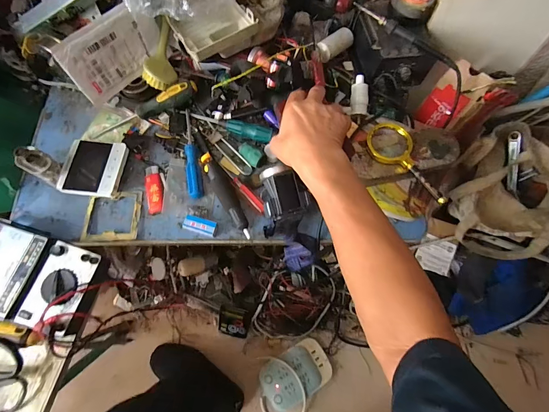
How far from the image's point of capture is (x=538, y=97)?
0.686 meters

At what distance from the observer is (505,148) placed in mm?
689

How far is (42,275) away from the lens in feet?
1.430

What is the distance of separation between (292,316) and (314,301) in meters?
0.070

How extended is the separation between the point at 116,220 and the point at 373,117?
46.5cm

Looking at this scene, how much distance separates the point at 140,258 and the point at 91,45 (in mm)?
541

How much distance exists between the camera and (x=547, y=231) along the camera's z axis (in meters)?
0.629

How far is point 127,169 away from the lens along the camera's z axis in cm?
53.0

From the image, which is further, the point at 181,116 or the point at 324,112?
the point at 181,116

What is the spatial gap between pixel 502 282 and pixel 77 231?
38.13 inches

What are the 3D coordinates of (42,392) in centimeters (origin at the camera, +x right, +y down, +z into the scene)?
(-30.0, 23.9, 42.7)

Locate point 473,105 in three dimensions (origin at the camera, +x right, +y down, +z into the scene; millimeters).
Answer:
(367, -185, 580)

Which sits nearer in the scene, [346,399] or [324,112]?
[324,112]

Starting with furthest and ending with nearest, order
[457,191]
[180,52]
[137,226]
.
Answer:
[457,191]
[180,52]
[137,226]

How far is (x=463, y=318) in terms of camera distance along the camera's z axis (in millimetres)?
927

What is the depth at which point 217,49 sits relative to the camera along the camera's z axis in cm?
49.5

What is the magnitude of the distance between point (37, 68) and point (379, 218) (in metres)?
0.607

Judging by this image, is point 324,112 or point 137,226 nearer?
point 324,112

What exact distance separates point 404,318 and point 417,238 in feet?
0.757

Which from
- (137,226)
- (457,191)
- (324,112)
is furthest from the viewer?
(457,191)

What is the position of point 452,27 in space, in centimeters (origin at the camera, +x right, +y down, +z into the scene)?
(32.3, -32.4, 56.2)

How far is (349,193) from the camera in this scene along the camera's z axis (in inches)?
14.56

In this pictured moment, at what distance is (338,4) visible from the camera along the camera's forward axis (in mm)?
571
